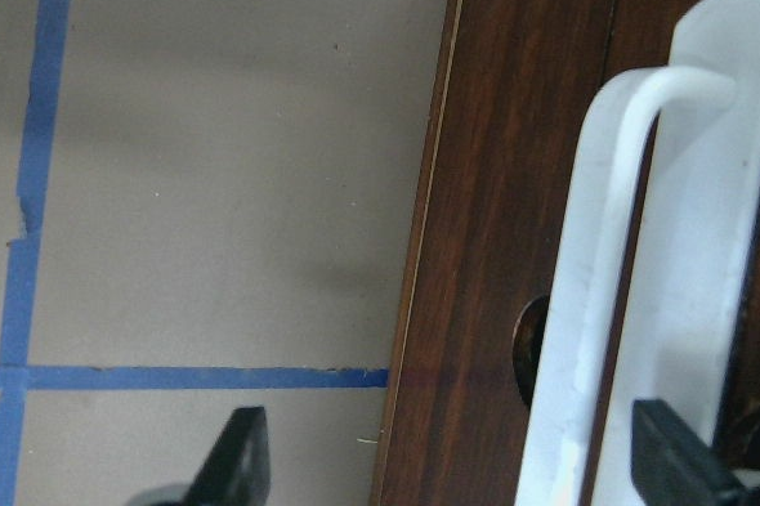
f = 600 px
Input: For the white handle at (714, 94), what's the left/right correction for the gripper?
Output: 2.2 inches to the right
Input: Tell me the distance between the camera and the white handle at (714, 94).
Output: 5.1 inches
